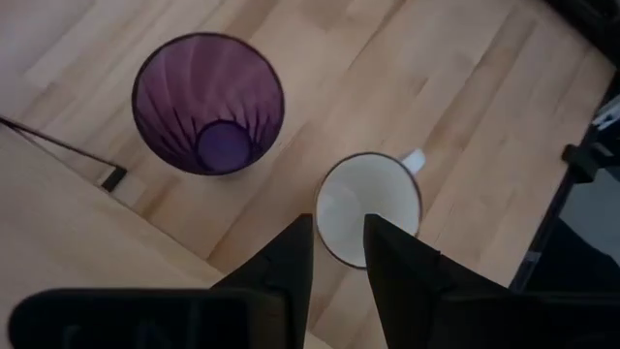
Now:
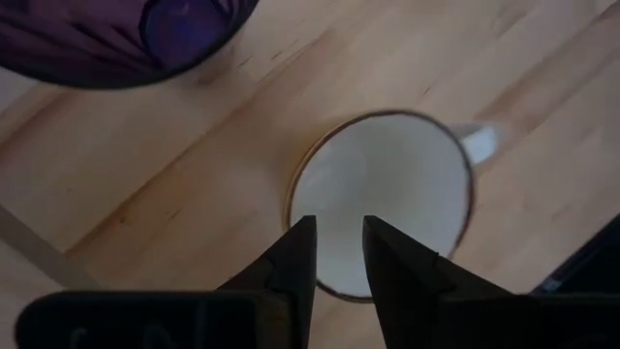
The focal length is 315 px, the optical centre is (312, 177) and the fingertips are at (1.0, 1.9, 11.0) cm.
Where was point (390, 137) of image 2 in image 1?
[363, 172]
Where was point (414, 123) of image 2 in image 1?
[369, 159]
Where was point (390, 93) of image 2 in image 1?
[358, 148]
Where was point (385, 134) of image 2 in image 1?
[359, 171]
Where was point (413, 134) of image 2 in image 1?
[376, 167]
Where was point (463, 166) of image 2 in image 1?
[409, 179]
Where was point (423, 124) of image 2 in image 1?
[378, 158]
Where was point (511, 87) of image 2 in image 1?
[438, 123]
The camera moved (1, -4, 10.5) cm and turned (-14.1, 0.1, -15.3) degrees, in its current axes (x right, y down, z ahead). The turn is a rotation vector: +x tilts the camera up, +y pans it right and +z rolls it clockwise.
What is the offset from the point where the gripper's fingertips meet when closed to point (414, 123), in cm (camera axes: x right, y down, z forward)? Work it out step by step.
In image 1: (369, 159)
Lens distortion: small
Corrected for the turn = (369, 159) rotated by (14.1, -0.1, 15.3) degrees = (384, 96)
Disparity in x = 384 − 414 = -30 px
Pixels from centre = 384 − 312 = 72 px
Depth = (focal length × move right − pixels from centre × move ahead) ÷ disparity = (315 × 1 − 72 × 10.5) ÷ (-30) = (315 − 756) ÷ (-30) = -441 ÷ (-30) = 14.7 cm
Right of the camera = (x − centre x) × depth ÷ focal length = (414 − 312) × 14.7 ÷ 315 = 4.8 cm
Down from the camera = (y − centre y) × depth ÷ focal length = (123 − 177) × 14.7 ÷ 315 = -2.5 cm
Offset = (right, down, depth) − fingertips = (4.8, -2.5, 14.7) − (1.0, 1.9, 11.0) = (3.8, -4.4, 3.7) cm
Would closing now pinch that exact spot? no
